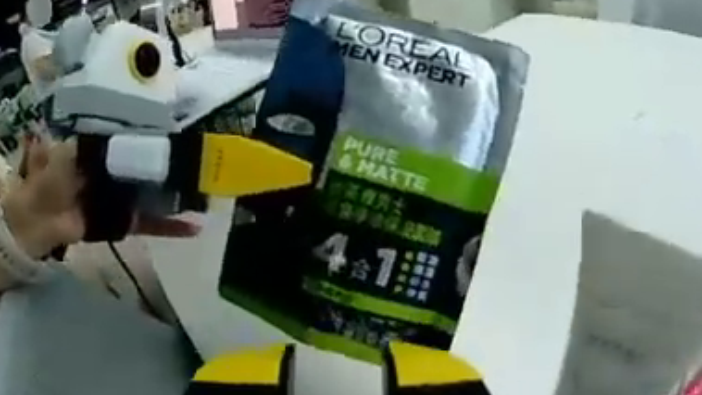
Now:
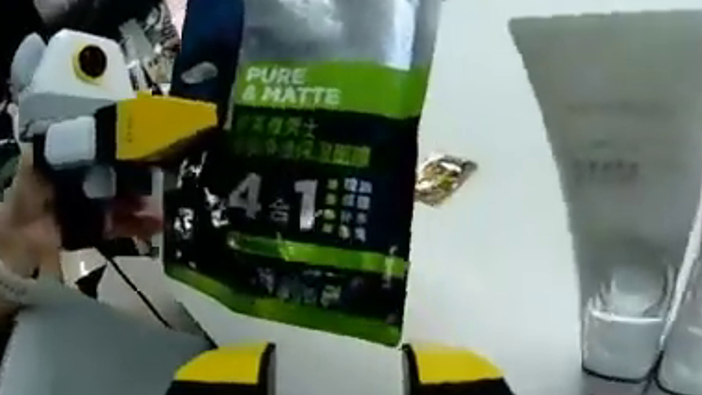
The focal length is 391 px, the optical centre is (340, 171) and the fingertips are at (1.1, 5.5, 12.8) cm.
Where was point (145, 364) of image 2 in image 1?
[127, 351]
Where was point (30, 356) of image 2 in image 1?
[17, 336]
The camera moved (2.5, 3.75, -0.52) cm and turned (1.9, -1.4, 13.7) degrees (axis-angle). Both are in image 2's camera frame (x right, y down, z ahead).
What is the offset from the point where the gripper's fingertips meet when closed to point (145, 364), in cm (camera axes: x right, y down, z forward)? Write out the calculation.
Same point in image 1: (127, 351)
Lens distortion: too large to triangulate
Depth by eye ≈ 25.6 cm
Right of the camera ≈ -15.5 cm
Down from the camera ≈ 15.3 cm
Offset = (right, down, depth) − fingertips = (-15.5, 15.3, 25.6) − (1.1, 5.5, 12.8) = (-16.6, 9.8, 12.8) cm
Would the fingertips close on that exact spot? no
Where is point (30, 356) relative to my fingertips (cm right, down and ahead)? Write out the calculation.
Same point in image 1: (17, 336)
Lens distortion: too large to triangulate
Depth by eye ≈ 17.0 cm
Right of the camera ≈ -19.9 cm
Down from the camera ≈ 11.9 cm
Offset = (right, down, depth) − fingertips = (-19.9, 11.9, 17.0) − (1.1, 5.5, 12.8) = (-21.0, 6.4, 4.2) cm
Would the fingertips close on that exact spot? no
